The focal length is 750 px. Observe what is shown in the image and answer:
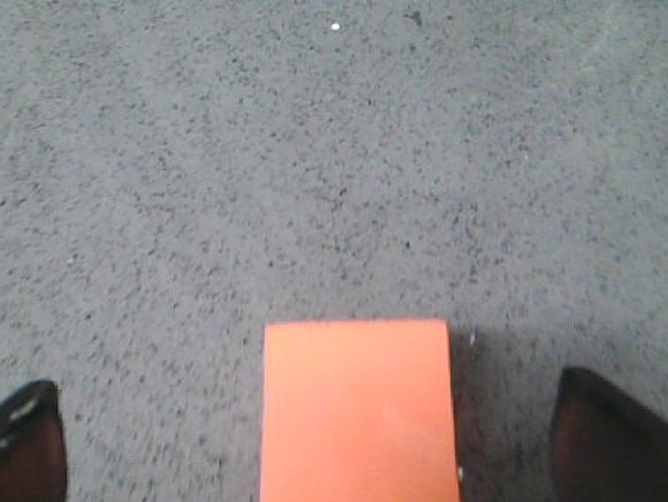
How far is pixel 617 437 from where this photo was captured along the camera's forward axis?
9.7 cm

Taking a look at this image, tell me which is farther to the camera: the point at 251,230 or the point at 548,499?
the point at 251,230

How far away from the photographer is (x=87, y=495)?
0.28 metres

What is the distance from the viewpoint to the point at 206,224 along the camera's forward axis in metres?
0.34

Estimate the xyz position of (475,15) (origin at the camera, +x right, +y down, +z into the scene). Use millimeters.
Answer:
(72, -120, 384)

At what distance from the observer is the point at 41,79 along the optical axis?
38.3 cm

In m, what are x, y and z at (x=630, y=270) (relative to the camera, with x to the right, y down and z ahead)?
(0.121, 0.008, 0.313)

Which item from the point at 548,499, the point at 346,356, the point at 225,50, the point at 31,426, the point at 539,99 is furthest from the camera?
the point at 225,50

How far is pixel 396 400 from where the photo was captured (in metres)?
0.23

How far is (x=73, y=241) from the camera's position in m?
0.34

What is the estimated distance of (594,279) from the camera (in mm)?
313

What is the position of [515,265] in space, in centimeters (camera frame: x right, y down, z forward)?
(7.6, 0.6, 31.8)

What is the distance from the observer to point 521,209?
330 millimetres

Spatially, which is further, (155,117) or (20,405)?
(155,117)

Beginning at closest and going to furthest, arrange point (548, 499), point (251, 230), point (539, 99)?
1. point (548, 499)
2. point (251, 230)
3. point (539, 99)

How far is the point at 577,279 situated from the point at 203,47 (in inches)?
8.57

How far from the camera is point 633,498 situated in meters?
0.09

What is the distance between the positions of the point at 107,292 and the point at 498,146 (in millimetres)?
187

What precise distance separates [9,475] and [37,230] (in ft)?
0.88

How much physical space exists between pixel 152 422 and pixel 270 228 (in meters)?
0.10

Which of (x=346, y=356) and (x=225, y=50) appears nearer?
(x=346, y=356)

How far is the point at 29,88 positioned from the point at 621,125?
0.955 ft
